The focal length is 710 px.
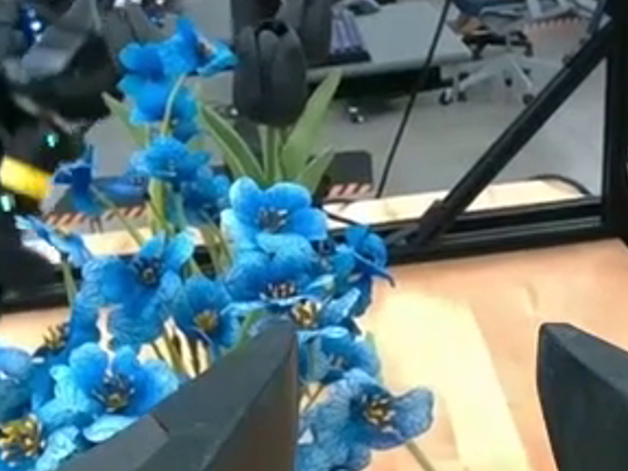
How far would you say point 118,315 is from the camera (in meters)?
0.213

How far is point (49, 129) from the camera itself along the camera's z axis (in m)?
0.527

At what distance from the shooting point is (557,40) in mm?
4404

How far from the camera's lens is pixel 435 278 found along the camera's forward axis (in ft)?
2.455

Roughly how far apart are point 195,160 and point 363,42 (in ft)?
3.876

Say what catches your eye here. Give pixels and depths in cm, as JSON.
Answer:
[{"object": "blue flowers", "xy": [186, 321], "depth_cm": 21.1}]

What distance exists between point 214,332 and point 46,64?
387mm

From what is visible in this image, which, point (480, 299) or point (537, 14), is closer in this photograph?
point (480, 299)

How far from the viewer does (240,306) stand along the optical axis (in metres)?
0.210

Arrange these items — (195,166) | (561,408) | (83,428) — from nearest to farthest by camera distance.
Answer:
1. (561,408)
2. (83,428)
3. (195,166)

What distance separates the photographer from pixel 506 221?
31.70 inches

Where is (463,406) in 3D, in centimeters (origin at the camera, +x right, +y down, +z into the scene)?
(12.2, 13.9, 56.6)

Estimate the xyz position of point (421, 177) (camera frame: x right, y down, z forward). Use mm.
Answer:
(480, -254, 3094)

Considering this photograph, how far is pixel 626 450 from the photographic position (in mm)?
77

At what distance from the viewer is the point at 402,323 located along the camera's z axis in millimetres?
682

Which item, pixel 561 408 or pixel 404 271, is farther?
pixel 404 271

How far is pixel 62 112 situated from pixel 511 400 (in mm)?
410

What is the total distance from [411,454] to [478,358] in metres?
0.132
